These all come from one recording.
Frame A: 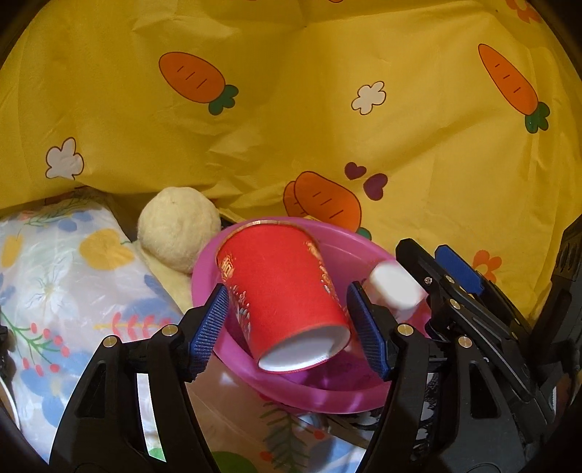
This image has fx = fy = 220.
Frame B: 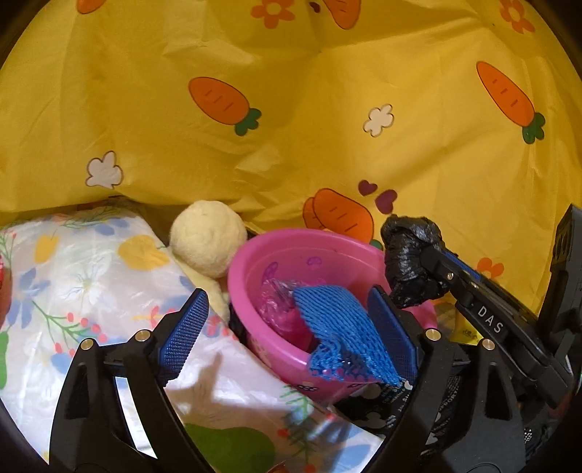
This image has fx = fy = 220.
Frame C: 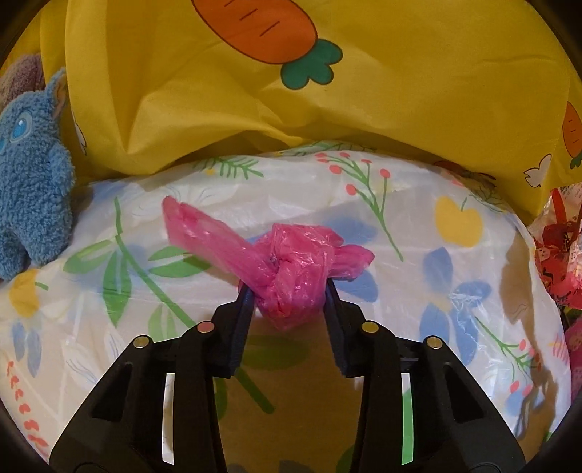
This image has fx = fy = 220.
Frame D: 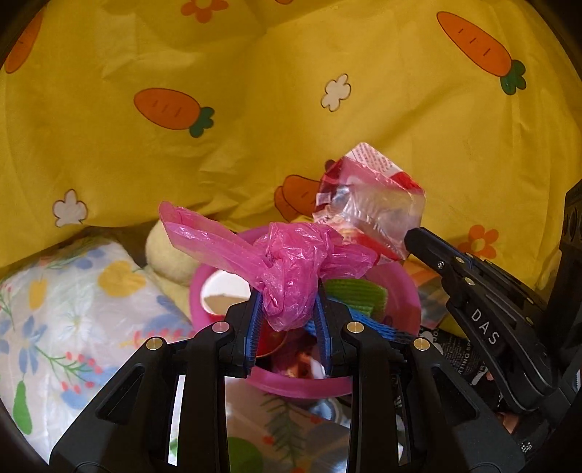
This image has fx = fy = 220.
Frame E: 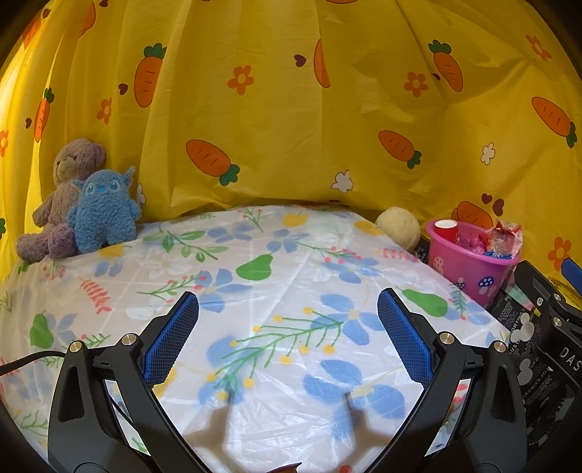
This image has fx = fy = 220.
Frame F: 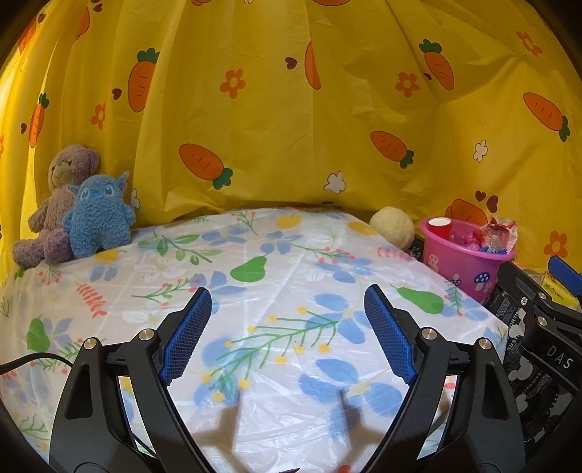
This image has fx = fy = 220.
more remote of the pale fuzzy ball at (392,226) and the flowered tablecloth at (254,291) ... The pale fuzzy ball.
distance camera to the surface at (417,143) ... 60 cm.
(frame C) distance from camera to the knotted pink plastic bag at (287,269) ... 10 cm.
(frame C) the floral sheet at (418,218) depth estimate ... 18 cm.
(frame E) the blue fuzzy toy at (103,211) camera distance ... 36 cm.
